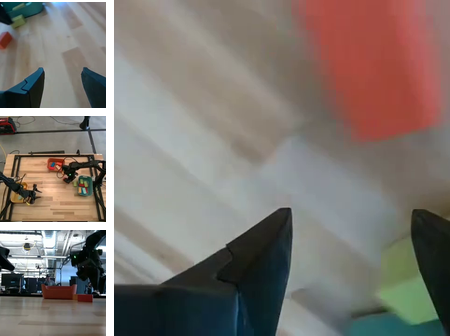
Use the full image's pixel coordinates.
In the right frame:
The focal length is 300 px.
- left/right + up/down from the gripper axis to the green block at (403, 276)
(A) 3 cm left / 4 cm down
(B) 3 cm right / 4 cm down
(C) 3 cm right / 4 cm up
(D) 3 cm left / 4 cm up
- B
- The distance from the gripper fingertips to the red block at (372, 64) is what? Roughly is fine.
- 5 cm
